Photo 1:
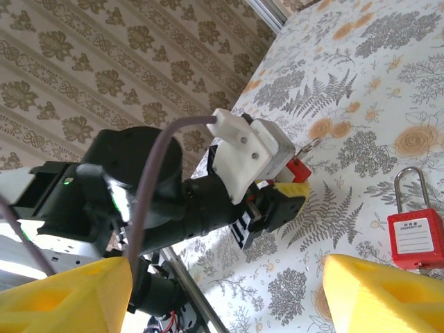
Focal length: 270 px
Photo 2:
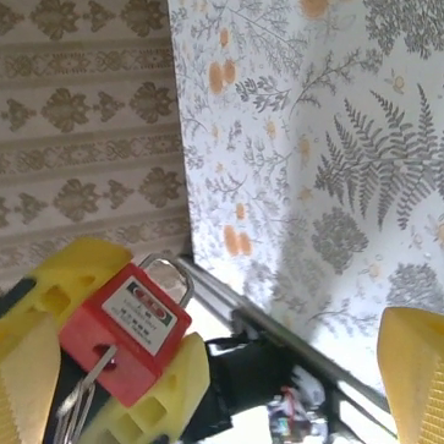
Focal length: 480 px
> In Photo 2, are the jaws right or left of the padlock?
right
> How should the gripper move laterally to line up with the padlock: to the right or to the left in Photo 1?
right
